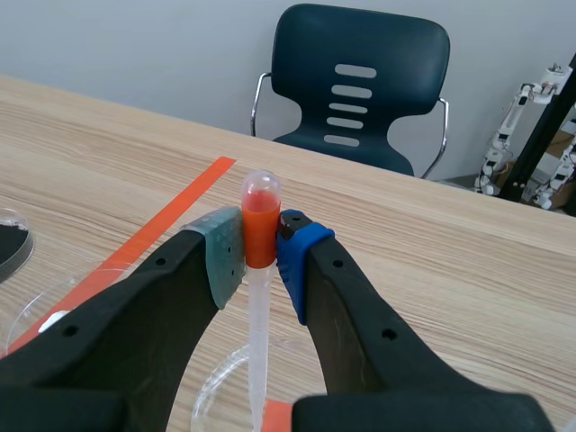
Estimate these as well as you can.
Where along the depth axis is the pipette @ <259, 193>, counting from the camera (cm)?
about 10.8 centimetres
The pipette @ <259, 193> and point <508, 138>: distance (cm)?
about 165.1 centimetres
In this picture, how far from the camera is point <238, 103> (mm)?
about 1081 millimetres
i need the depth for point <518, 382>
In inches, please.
about 8.8 inches
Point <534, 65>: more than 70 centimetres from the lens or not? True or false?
true
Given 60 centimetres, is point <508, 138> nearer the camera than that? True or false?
false
